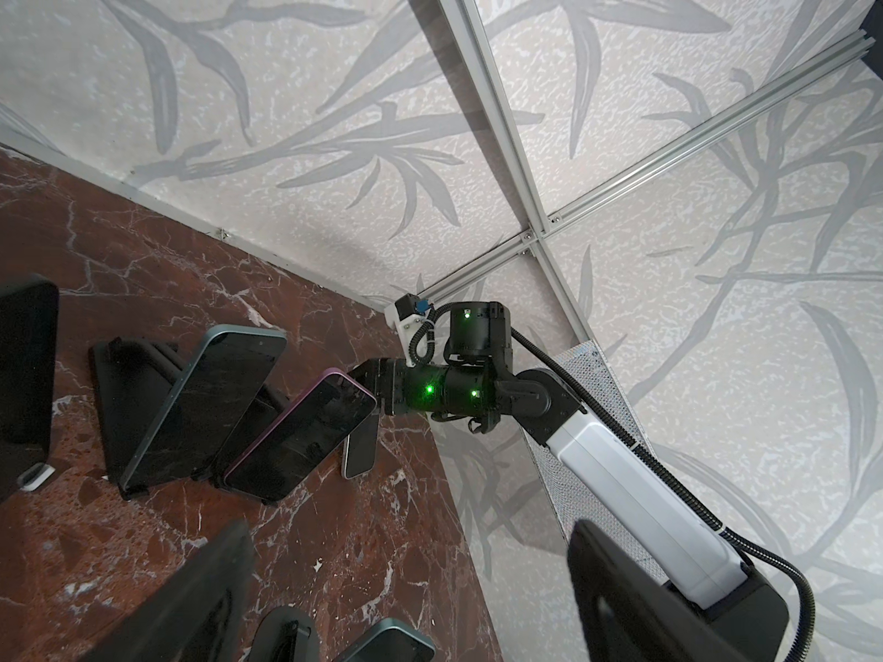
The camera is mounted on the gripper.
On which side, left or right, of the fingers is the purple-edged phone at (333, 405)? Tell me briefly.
The purple-edged phone lies to the gripper's left.

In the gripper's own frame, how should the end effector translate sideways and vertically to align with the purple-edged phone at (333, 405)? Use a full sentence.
It's 70 millimeters to the left and 130 millimeters down in the gripper's frame.

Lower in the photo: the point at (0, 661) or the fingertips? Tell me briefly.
In the photo, the point at (0, 661) appears lower than the fingertips.

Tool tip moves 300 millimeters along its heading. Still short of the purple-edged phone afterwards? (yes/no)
no

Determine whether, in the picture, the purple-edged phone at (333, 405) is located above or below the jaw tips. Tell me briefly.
In the picture, the purple-edged phone at (333, 405) is above the jaw tips.

